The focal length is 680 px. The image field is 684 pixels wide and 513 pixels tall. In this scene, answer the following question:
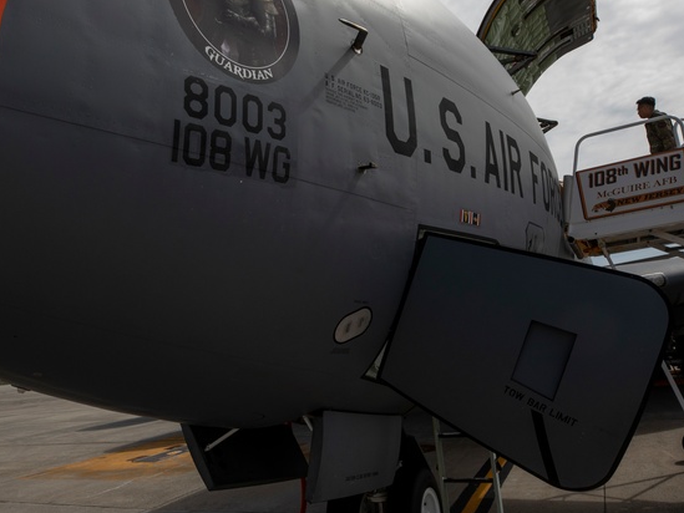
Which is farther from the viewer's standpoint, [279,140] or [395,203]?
[395,203]

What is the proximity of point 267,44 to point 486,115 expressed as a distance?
2392 mm

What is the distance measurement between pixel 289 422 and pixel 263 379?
90cm

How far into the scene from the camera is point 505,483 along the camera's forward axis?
28.3 ft

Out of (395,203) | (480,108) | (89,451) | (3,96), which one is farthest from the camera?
(89,451)

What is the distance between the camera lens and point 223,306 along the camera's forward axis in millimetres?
3289

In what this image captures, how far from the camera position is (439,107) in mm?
4602

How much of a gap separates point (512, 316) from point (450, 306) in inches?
14.7

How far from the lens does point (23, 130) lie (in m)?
2.47

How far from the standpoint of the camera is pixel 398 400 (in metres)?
4.95

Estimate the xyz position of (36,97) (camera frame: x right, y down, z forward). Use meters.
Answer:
(-1.14, -0.59, 2.51)

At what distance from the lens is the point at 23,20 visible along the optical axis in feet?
8.18

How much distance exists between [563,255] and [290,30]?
505 cm

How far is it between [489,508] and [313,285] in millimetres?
4675

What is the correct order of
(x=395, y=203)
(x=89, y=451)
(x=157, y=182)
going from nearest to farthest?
(x=157, y=182) < (x=395, y=203) < (x=89, y=451)

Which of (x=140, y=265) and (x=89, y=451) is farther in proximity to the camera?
(x=89, y=451)

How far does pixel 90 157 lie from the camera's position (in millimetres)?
2665

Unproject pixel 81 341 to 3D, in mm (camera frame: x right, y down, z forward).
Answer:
(-1165, 381, 3008)

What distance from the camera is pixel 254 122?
3.22 metres

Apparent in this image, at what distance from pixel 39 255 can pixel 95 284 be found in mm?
271

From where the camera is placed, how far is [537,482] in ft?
28.0

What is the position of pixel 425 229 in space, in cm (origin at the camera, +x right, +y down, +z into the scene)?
(52, -17, 430)

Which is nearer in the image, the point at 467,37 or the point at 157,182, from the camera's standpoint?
the point at 157,182
